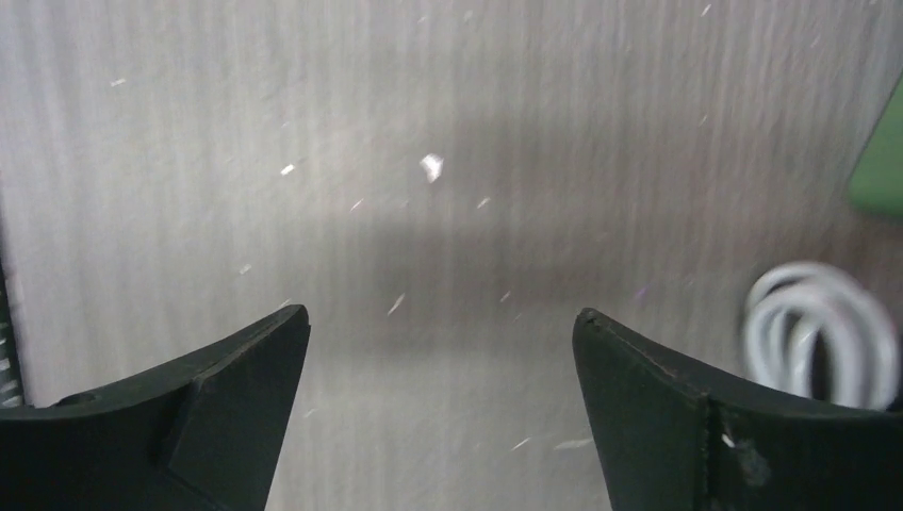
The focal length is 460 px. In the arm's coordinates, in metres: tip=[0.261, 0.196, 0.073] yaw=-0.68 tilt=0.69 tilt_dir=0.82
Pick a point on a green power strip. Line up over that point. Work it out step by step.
Green power strip: pixel (875, 183)
Where the gripper would land: (430, 275)
Error right in the image ≈ 0.187 m
Error up in the image ≈ 0.042 m
Image right, in the arm's axes = (cos(yaw), sin(yaw)) = (cos(-0.68), sin(-0.68)) = (0.778, -0.629)
Image up, in the arm's axes = (-sin(yaw), cos(yaw)) = (0.629, 0.778)
Move = error right × image right + error up × image up = 0.187 × (0.778, -0.629) + 0.042 × (0.629, 0.778) = (0.172, -0.085) m
Goal = tip + move = (0.261, 0.196) + (0.172, -0.085) = (0.433, 0.111) m
Length of the move = √(0.172² + (-0.085)²) = 0.192 m
Lined up before the move (within 0.02 m)? 0.192 ≥ 0.02, so no
